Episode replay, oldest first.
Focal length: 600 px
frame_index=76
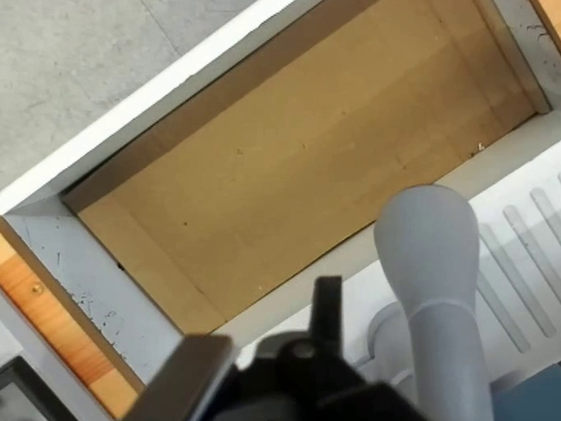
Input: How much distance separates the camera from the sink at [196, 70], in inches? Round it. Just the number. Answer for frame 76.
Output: 14
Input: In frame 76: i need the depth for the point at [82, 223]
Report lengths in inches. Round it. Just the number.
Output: 18
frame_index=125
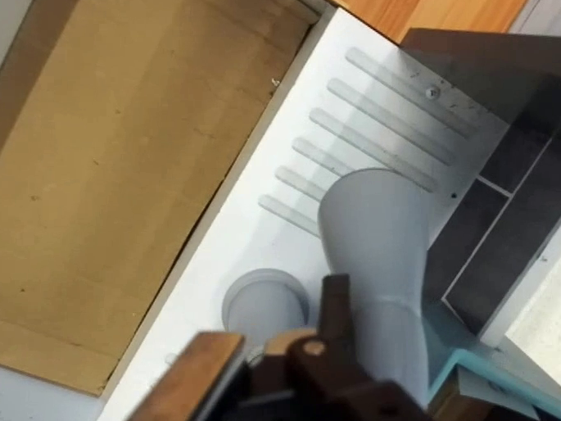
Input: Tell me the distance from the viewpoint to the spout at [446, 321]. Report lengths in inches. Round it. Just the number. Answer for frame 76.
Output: 6
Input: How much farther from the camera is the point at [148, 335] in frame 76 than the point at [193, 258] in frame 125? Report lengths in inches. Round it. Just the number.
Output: 4
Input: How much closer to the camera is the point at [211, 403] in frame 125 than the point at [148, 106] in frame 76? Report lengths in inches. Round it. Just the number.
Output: 10
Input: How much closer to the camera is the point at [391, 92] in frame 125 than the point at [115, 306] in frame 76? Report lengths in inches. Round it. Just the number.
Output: 4
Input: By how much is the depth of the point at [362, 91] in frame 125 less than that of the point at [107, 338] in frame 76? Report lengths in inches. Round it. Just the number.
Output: 3
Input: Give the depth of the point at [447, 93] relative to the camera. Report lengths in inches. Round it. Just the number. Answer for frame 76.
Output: 16
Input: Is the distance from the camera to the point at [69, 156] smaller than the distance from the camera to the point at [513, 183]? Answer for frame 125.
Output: no
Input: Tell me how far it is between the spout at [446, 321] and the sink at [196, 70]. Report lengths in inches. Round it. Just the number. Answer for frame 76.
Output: 10
